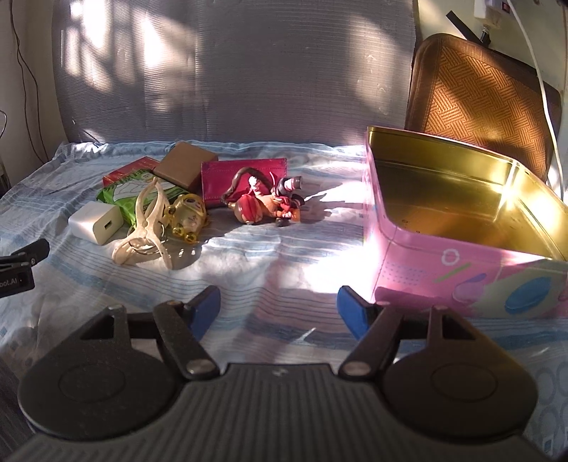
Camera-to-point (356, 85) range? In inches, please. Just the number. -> 14.5
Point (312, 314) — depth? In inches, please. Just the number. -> 7.1
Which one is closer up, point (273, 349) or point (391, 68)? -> point (273, 349)
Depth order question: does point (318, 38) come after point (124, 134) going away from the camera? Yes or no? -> no
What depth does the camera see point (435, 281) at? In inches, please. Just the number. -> 6.1
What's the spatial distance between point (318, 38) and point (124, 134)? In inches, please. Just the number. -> 17.2
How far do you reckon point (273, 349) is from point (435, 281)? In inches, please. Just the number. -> 4.7
